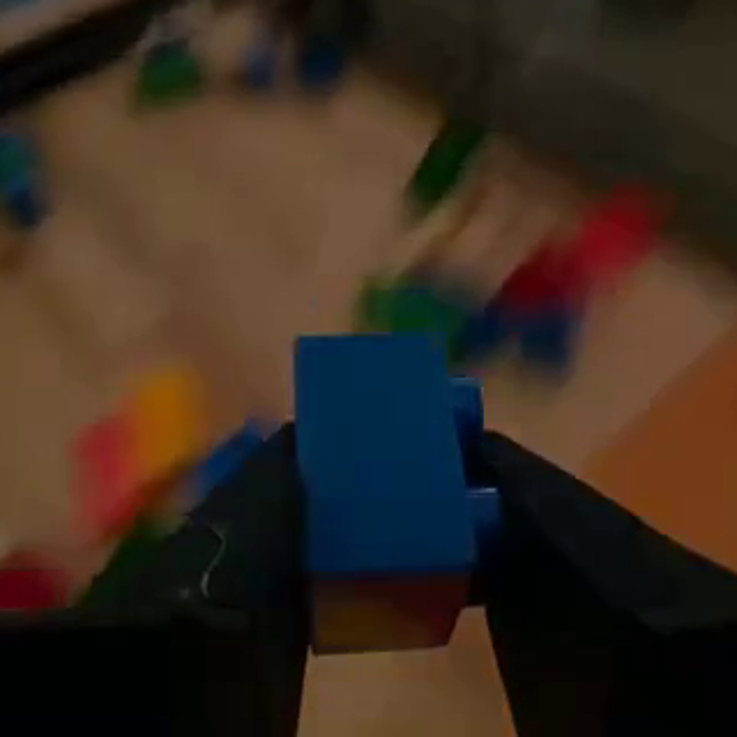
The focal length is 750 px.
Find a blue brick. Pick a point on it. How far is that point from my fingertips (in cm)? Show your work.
Where the fingertips would meet: pixel (398, 455), depth ≈ 10.9 cm
Blue brick: pixel (381, 461), depth ≈ 8.7 cm
Ahead = object depth − fingertip depth = 8.7 − 10.9 = -2.2 cm
Right of the fingertips ≈ -0.4 cm
Down from the fingertips ≈ -0.3 cm
Total distance = √(ahead² + right² + down²) = √((-2.2)² + (-0.4)² + (-0.3)²) = 2.3 cm
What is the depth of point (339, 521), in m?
0.083
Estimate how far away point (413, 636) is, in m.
0.095
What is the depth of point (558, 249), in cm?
43.7
